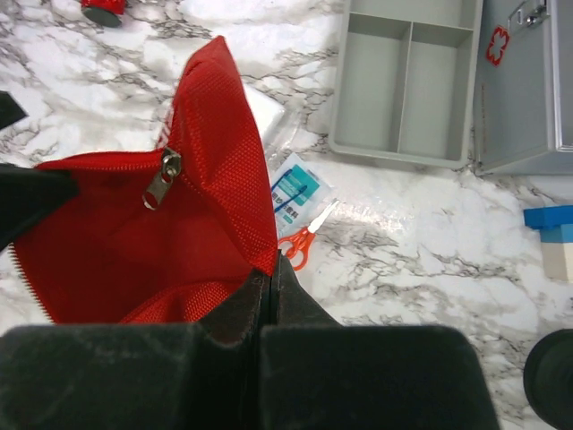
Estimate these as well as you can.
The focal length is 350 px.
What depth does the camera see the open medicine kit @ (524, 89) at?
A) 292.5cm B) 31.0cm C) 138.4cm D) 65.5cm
B
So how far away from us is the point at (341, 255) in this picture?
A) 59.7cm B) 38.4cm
B
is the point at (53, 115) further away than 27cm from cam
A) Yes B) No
A
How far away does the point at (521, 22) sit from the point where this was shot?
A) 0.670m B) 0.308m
B
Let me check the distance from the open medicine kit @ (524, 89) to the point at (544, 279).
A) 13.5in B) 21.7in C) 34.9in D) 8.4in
D
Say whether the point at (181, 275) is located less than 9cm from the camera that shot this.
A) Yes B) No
B
